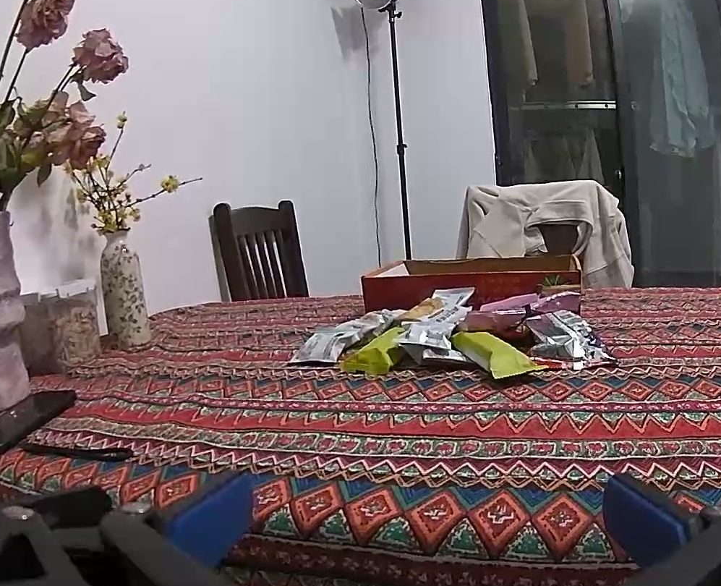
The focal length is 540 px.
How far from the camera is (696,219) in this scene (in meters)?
2.071

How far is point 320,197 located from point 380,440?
60.30 inches

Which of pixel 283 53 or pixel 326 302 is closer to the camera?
pixel 326 302

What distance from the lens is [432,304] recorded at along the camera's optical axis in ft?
2.195

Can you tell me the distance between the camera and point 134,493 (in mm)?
339

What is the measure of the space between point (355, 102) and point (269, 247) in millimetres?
957

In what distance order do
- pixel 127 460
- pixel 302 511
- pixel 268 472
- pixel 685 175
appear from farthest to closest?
pixel 685 175 → pixel 127 460 → pixel 268 472 → pixel 302 511

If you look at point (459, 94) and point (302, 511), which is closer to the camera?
point (302, 511)

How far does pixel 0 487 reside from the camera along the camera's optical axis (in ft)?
1.219

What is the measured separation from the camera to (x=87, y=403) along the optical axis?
1.819 feet

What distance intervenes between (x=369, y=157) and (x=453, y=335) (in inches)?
69.83

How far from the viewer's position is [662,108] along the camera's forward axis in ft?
6.733

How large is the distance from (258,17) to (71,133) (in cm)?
113.9

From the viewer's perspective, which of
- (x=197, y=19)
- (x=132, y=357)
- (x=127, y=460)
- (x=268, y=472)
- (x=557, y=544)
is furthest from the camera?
(x=197, y=19)

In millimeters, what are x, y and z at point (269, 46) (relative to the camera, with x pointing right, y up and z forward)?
(-300, 770, 1546)

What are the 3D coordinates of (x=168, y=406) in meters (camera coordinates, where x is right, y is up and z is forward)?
(-0.203, -0.113, 0.528)

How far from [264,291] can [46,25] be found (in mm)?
1044

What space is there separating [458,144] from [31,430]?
80.39 inches

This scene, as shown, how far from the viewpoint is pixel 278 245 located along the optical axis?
1.570m

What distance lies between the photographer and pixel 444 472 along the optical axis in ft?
1.086

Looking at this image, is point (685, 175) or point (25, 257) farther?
point (685, 175)

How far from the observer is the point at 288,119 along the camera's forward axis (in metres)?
1.669

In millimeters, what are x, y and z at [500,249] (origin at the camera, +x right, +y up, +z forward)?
(426, 136, 1608)
